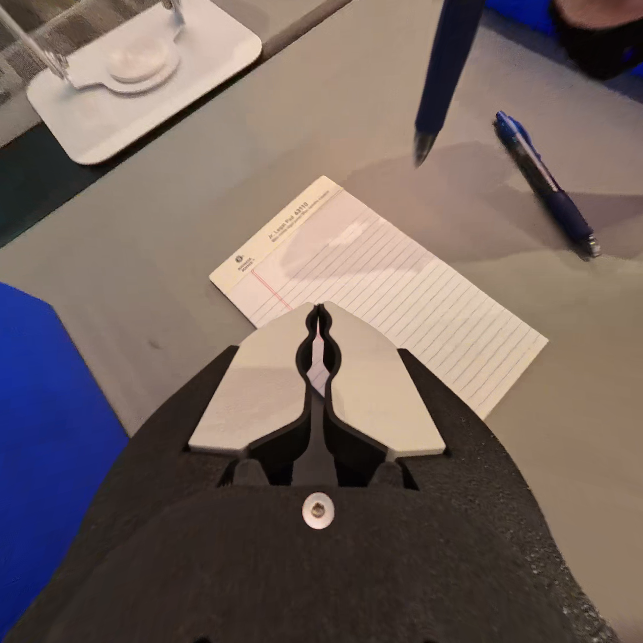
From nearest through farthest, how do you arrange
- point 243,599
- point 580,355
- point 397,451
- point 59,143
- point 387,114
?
point 243,599
point 397,451
point 580,355
point 387,114
point 59,143

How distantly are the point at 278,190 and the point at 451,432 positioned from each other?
225 millimetres

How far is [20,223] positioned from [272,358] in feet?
1.038

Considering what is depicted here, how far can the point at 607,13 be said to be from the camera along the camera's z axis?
9.1 centimetres

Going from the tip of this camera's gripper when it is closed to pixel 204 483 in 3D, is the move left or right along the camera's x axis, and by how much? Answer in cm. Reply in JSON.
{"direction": "left", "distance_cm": 2.4}

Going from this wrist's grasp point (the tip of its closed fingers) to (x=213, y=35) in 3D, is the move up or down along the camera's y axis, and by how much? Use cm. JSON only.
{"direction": "up", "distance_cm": 30.2}

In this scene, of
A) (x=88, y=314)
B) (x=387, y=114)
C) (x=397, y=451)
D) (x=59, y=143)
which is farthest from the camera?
(x=59, y=143)

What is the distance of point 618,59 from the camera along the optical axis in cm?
10.4

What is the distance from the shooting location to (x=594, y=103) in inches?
8.89

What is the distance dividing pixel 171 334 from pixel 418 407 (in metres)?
0.188

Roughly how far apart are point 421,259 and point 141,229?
23.3cm

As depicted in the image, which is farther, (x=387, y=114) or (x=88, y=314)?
(x=387, y=114)

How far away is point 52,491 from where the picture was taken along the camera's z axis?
0.114m

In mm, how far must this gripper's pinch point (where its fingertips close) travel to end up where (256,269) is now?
89

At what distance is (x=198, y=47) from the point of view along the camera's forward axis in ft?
0.945

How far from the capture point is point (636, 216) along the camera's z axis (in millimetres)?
194

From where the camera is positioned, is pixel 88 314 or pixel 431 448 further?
pixel 88 314

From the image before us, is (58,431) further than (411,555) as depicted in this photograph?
Yes

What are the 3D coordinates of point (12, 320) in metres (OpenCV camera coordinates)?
(-0.189, -0.001, 0.165)

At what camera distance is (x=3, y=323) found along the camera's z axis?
0.513ft

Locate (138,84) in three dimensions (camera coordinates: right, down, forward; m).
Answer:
(-0.184, -0.238, 0.272)

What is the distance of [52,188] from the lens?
0.832 feet

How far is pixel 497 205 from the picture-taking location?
0.680 ft

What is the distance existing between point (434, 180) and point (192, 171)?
21.1 centimetres

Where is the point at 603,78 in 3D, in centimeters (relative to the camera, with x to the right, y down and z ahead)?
(11.6, -10.0, 11.1)

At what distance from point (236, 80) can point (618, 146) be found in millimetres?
344

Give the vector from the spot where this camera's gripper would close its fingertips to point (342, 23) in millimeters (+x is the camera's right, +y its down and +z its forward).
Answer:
(23, -306, 140)
